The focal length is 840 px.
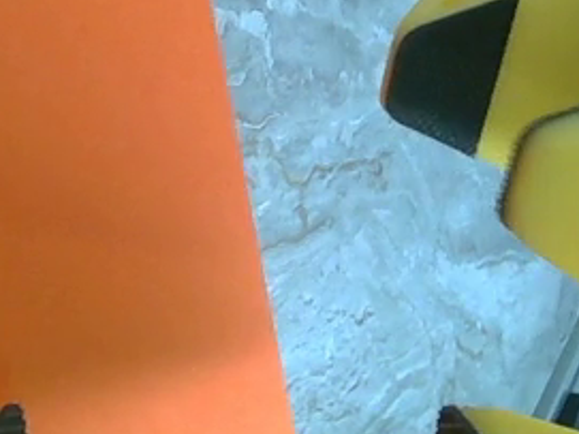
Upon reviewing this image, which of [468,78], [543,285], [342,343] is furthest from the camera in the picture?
[543,285]

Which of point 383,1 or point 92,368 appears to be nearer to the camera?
point 92,368

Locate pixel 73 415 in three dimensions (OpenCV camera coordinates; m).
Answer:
(-0.027, 0.024, 0.103)

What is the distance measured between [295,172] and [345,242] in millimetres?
38

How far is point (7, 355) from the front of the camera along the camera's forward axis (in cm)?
9.8

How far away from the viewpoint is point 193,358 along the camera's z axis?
0.108 meters

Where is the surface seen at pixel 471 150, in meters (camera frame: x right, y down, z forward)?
(0.031, -0.012, 0.147)

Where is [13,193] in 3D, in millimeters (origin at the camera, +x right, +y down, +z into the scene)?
(-31, -3, 92)

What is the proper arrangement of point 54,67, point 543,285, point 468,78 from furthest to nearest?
point 543,285, point 468,78, point 54,67

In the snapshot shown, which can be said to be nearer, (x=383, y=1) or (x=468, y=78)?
(x=468, y=78)

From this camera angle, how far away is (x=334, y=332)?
0.266 metres

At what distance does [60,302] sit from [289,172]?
0.473ft

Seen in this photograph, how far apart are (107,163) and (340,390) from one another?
0.623ft

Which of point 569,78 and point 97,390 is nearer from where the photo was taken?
point 97,390

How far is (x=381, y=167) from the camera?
0.289 metres

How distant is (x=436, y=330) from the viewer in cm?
33.8

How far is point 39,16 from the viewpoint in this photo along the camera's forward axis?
3.46 inches

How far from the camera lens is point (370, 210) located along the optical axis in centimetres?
28.4

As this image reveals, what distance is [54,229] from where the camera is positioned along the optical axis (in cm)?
9.6

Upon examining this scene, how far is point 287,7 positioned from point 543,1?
10.7cm

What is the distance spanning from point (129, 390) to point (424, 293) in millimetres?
231

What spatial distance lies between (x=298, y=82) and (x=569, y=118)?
14.3 centimetres

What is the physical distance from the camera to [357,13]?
26.8 centimetres
